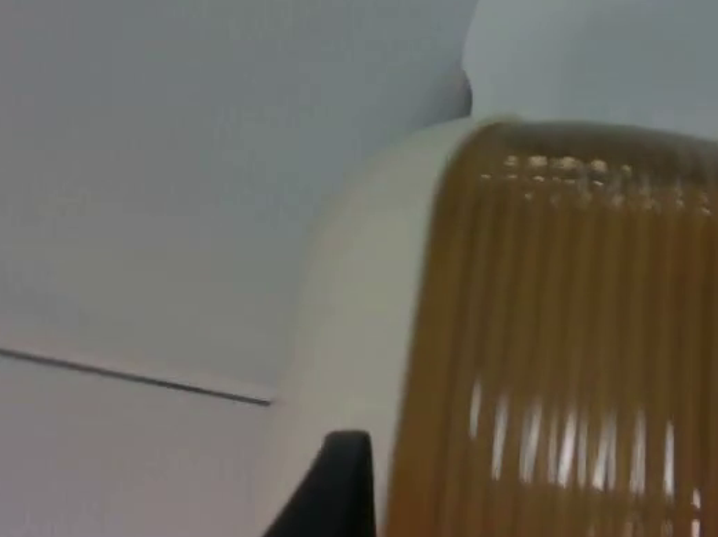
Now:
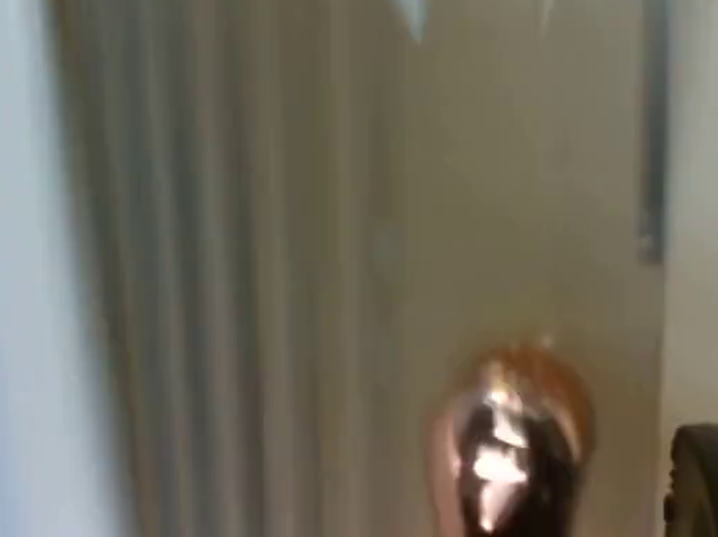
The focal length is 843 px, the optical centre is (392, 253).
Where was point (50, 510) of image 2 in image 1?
out of view
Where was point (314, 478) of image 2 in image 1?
out of view
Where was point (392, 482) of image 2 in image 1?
out of view
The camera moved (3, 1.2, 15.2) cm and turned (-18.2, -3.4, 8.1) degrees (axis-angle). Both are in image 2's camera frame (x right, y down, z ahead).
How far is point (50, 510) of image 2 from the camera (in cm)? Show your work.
In image 1: out of view, so can't triangulate
Depth by eye ~ 40.7 cm
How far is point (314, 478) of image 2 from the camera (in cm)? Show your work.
In image 1: out of view, so can't triangulate
Depth by eye ~ 43.3 cm
